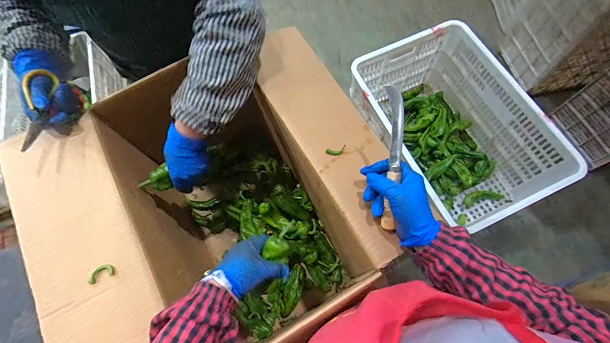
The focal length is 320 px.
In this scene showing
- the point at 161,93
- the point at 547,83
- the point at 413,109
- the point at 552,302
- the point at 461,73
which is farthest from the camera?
the point at 547,83

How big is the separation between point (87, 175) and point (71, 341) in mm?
243

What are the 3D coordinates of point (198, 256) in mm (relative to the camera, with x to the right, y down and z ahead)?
(-250, 199, 736)

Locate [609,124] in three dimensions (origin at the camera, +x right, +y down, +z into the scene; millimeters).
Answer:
(1284, -198, 1329)

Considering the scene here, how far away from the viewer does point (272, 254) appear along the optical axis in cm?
49.5

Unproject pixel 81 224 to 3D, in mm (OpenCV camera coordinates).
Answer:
(-340, 80, 480)

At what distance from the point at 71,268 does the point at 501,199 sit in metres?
1.24

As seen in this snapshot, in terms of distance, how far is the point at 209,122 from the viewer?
0.52 m

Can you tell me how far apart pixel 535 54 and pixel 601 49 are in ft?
0.78

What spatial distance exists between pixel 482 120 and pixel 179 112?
3.332 ft

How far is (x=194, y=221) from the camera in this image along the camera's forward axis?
2.766 feet

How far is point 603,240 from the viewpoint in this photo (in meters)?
1.31

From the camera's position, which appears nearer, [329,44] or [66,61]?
[66,61]

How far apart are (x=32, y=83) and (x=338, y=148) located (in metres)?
0.50

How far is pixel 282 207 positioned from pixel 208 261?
22.5 centimetres

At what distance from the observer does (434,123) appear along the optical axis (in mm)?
1110

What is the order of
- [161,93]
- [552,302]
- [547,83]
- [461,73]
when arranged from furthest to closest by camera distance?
1. [547,83]
2. [461,73]
3. [161,93]
4. [552,302]

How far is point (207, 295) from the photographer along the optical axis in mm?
395

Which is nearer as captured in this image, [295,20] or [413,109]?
[413,109]

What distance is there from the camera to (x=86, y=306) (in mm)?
433

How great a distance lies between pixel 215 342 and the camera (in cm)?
38.8

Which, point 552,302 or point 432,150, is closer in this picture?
point 552,302

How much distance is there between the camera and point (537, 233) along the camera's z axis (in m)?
1.37
